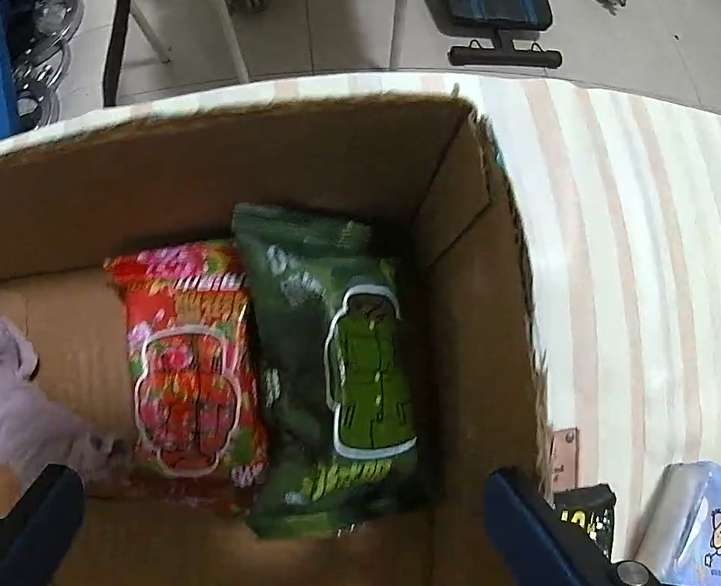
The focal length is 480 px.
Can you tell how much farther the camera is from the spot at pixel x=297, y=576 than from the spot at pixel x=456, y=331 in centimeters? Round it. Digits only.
3
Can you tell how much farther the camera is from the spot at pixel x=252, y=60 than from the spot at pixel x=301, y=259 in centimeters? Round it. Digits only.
86
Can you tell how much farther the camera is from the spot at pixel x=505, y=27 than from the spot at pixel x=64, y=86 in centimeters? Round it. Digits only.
47
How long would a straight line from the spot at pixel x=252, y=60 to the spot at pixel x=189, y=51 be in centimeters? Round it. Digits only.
16
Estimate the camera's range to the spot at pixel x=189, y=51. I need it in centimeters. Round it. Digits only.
101
